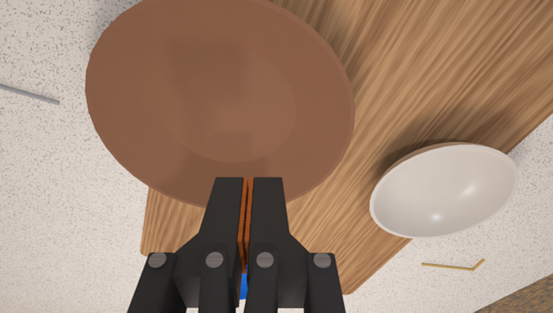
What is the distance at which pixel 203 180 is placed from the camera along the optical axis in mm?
275

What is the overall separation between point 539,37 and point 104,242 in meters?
0.423

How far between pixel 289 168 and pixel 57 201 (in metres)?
0.232

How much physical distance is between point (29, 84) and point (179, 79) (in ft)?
0.359

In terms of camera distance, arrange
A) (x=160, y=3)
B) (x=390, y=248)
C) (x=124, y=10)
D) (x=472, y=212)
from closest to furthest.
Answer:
1. (x=160, y=3)
2. (x=124, y=10)
3. (x=472, y=212)
4. (x=390, y=248)

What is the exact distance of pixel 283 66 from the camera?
8.35 inches

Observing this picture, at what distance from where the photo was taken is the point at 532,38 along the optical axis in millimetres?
204

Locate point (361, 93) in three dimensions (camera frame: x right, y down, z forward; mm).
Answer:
(60, -44, 232)

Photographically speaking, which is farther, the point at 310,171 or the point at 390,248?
the point at 390,248

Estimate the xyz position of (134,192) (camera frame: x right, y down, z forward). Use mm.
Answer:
(-133, 34, 307)

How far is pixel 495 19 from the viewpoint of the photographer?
19.6 centimetres

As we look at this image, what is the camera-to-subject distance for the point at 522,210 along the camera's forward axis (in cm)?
31.4

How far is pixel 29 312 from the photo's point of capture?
49.2 centimetres

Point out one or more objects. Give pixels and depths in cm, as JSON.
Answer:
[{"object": "bowl", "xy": [443, 190], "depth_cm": 29.1}, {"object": "hex key", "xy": [454, 267], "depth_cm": 38.1}, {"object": "plate", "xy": [218, 96], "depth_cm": 23.1}]

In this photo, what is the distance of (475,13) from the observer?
0.194 meters

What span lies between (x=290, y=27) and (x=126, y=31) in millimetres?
92

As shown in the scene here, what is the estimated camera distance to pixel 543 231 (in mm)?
336

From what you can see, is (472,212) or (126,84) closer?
(126,84)
